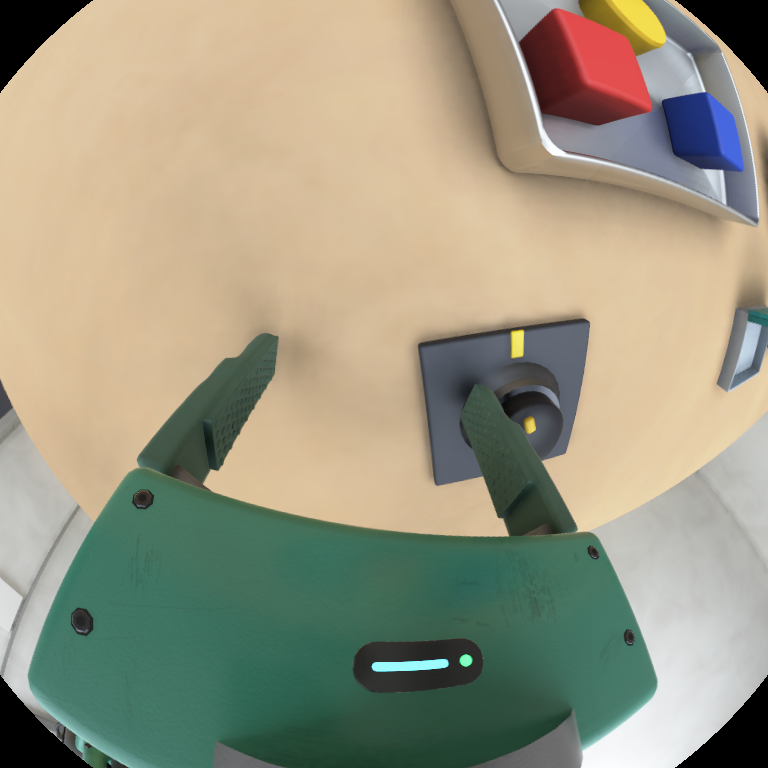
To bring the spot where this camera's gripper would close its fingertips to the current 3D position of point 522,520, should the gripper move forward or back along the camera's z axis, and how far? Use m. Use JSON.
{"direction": "back", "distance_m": 0.058}

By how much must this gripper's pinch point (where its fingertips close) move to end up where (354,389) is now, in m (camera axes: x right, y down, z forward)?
(-0.013, 0.006, 0.021)

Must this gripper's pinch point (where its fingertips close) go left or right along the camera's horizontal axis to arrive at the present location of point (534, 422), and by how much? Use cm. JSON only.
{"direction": "right", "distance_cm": 8.1}

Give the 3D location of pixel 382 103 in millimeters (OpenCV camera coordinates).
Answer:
(-1, -134, 92)

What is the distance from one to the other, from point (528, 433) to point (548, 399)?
0.025 m

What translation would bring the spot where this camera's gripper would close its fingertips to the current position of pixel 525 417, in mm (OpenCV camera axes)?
(78, 20, -8)

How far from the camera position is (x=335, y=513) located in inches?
8.82

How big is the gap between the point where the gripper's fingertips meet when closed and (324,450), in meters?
0.073

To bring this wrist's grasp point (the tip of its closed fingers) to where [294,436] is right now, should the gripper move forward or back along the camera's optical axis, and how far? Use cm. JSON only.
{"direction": "forward", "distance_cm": 3.6}

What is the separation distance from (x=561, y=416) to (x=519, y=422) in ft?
0.098

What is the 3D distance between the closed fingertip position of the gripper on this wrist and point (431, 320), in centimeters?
4.2

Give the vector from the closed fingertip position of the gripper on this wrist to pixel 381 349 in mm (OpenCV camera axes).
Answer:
(3, -16, 10)

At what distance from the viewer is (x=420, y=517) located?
0.760 feet

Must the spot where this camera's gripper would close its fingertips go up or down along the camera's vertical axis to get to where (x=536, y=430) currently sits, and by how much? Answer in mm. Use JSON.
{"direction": "down", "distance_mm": 28}

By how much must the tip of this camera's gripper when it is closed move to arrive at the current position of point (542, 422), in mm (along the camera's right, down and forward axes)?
(88, 23, -9)

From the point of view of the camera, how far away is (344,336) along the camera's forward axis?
0.151 metres

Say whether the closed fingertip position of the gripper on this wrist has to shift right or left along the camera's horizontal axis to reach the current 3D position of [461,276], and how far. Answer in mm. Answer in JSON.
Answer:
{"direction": "right", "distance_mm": 44}

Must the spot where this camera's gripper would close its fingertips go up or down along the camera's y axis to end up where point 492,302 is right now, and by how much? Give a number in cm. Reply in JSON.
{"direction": "up", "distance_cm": 4.1}

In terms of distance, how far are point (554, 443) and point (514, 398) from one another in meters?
0.038

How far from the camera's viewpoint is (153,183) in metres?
0.098
